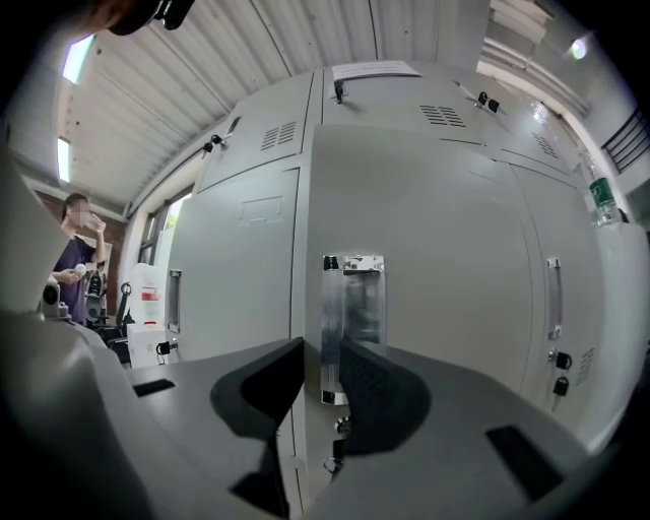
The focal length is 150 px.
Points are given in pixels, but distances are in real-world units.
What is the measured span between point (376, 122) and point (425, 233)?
0.19 meters

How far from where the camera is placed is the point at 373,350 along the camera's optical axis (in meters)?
0.08

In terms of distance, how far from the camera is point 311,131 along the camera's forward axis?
0.21m

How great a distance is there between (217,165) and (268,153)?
15.1 cm

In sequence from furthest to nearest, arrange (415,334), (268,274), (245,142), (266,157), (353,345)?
(245,142), (266,157), (268,274), (415,334), (353,345)

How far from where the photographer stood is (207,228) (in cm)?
21.5

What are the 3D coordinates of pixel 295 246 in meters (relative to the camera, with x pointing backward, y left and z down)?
(-0.172, 0.033, -0.018)

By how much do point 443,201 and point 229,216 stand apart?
11.19 inches

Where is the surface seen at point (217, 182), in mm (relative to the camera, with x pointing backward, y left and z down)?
(-248, 211, -159)

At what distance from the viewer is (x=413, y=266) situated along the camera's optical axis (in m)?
0.13

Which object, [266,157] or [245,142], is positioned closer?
[266,157]

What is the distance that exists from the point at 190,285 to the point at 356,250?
25.7 cm

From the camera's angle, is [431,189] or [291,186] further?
[291,186]

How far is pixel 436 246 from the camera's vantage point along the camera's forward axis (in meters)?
0.13

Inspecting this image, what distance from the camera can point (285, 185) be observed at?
0.19 meters

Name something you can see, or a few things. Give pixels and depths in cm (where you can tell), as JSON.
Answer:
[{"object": "small lock", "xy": [339, 428]}, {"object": "chrome recessed pull handle", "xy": [350, 315], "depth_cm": 10.9}]

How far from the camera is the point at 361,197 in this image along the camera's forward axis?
0.13 metres

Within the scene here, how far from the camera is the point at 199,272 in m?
0.20
